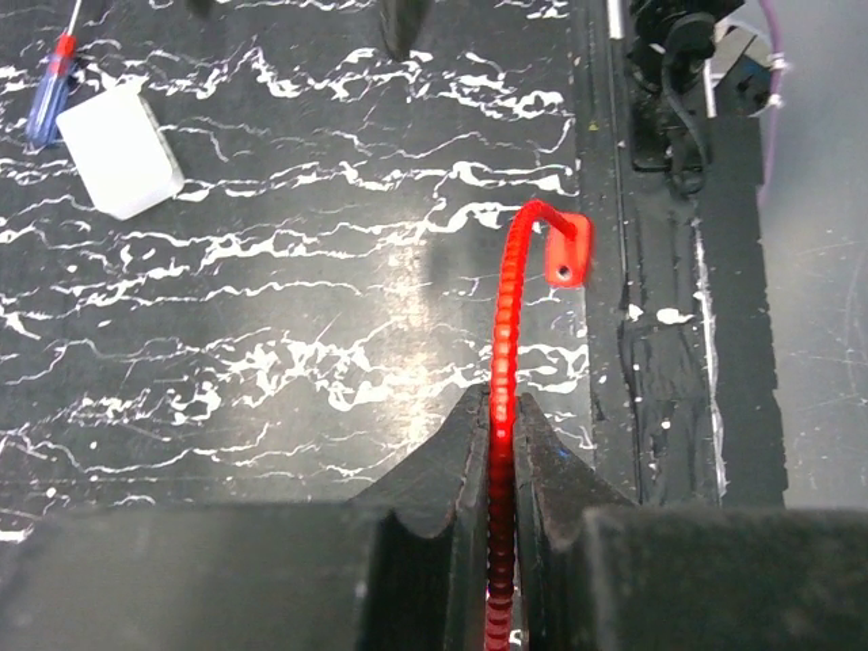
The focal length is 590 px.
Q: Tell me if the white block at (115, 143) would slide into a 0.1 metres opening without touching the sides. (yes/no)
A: yes
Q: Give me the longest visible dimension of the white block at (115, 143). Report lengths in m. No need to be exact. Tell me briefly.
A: Probably 0.11 metres.
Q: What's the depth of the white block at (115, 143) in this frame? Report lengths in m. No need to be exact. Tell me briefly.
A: Close to 0.50 metres.
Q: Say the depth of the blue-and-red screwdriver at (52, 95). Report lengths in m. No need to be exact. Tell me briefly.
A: 0.52 metres or so.
